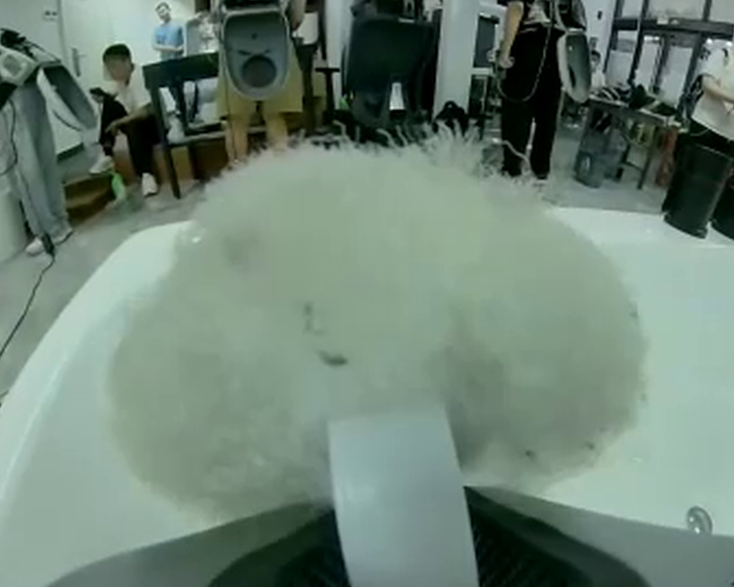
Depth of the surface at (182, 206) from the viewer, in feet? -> 6.4 ft.
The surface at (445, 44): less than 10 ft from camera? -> Yes.
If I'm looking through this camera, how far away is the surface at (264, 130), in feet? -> 6.0 ft.
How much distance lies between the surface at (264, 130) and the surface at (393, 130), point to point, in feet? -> 2.4 ft.
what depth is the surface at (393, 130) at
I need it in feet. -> 6.2 ft.
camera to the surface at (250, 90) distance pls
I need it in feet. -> 5.0 ft.
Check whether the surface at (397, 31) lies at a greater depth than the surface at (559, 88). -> No.
